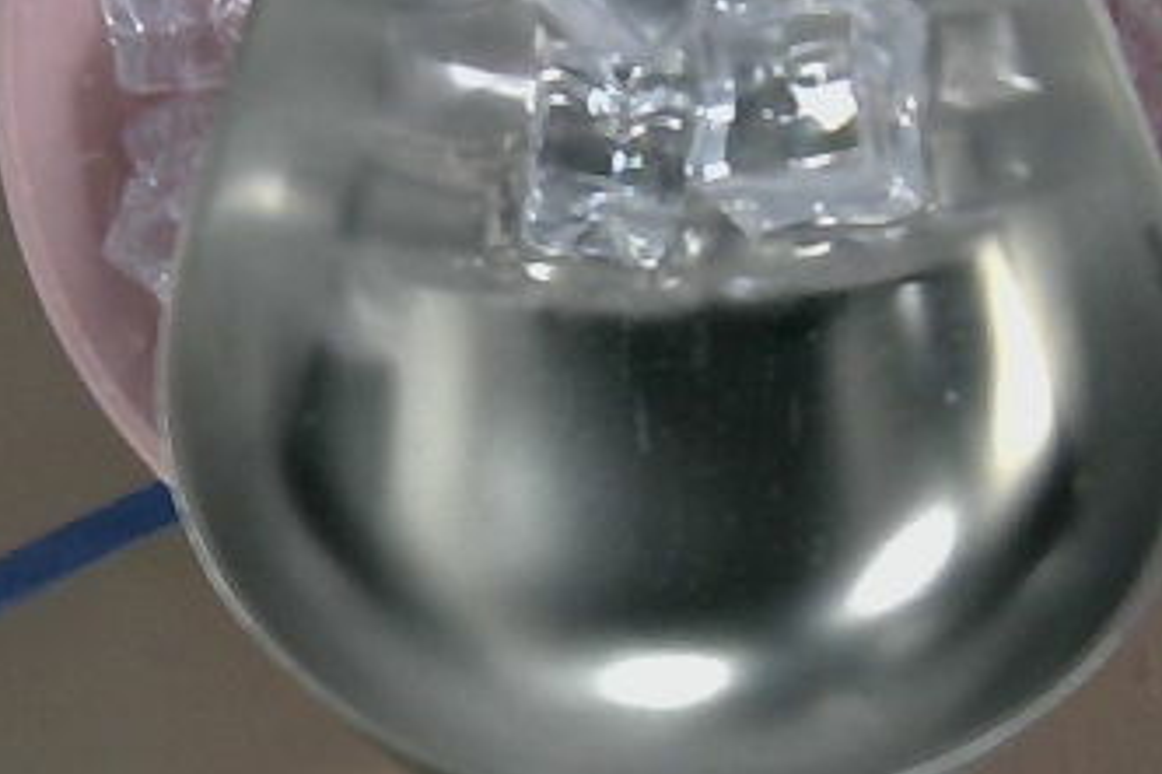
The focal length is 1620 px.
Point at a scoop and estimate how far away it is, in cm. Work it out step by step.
Position in the image: (701, 558)
Edge pixels: (195, 538), (1109, 647)
Apparent size = sqrt((1109 - 195)**2 + (647 - 538)**2) = 920 px
Actual size ~ 8.2 cm
Distance from the camera = focal length * actual size / apparent size = 1620 * 8.2 / 920 = 14.4 cm
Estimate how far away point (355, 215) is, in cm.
14.7
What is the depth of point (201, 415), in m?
0.147
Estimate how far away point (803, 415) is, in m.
0.140
